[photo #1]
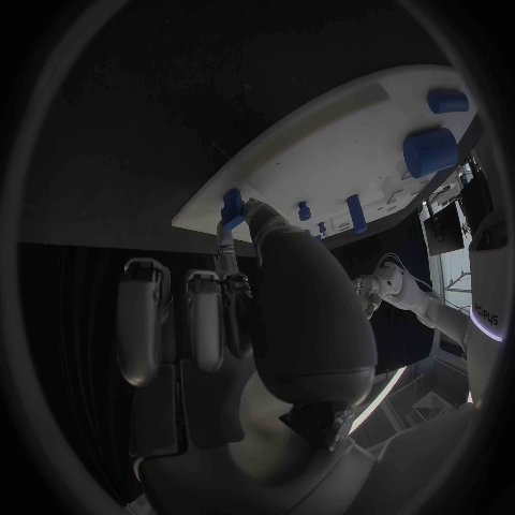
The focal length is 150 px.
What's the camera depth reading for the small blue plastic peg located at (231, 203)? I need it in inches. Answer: approx. 5.0 inches
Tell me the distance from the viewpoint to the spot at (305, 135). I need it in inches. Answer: approx. 2.9 inches
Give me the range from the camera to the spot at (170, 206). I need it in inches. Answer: approx. 5.4 inches
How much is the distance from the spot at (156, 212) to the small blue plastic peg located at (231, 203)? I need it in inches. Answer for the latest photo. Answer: approx. 3.6 inches
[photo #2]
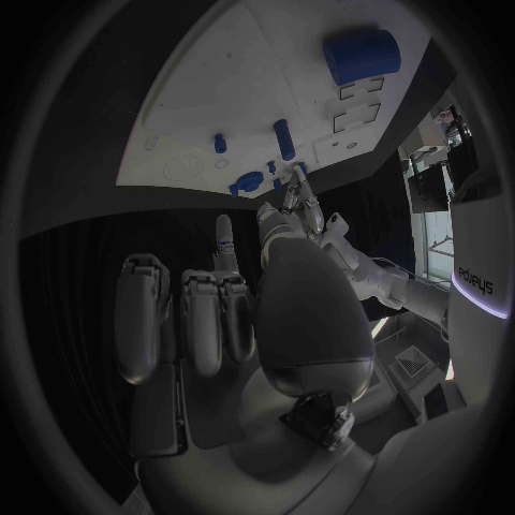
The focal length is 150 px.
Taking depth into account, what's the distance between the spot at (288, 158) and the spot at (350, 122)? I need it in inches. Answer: approx. 4.4 inches
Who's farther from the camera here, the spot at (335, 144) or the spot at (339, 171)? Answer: the spot at (339, 171)
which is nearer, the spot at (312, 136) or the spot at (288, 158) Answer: the spot at (288, 158)
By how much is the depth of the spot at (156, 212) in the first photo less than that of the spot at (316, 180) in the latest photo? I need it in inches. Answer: 12.8 inches
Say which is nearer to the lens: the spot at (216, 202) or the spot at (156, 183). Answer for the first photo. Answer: the spot at (156, 183)
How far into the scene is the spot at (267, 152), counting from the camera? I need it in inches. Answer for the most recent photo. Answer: approx. 8.8 inches
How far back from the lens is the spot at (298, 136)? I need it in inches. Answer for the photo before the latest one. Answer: approx. 3.0 inches
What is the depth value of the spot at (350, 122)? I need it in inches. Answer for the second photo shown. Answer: approx. 5.5 inches
